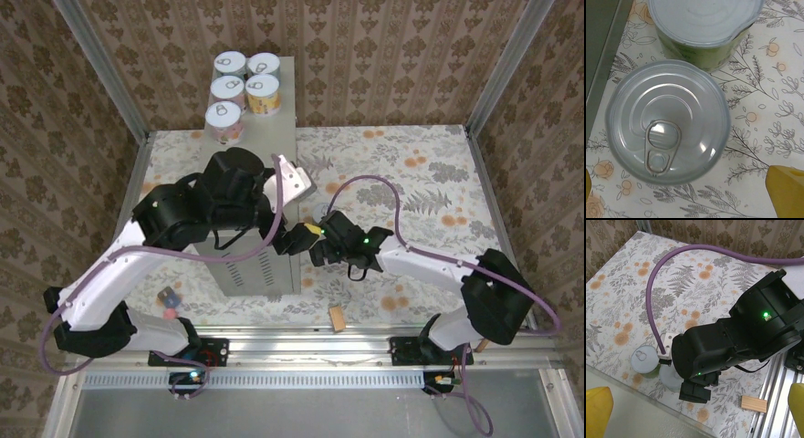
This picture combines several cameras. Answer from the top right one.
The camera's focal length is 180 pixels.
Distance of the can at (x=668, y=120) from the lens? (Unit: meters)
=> 0.105 m.
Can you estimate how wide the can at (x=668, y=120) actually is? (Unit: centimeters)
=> 7.3 cm.
